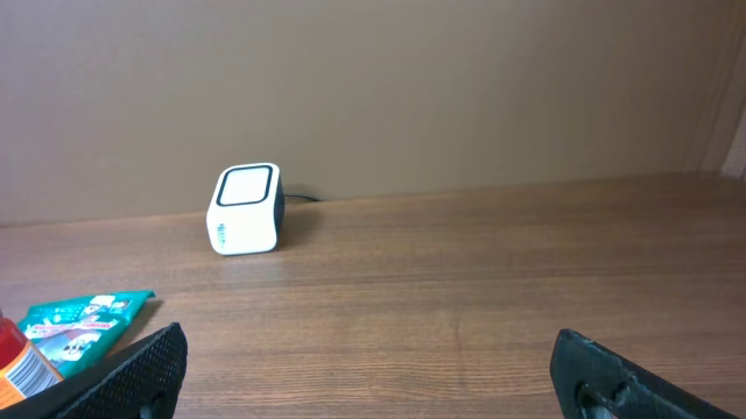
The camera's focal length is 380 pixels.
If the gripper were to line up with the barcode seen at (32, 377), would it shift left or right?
left
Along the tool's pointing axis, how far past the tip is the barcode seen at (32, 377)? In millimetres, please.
79 millimetres
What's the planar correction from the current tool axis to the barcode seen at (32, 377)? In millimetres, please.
left: 190 millimetres and down: 103 millimetres
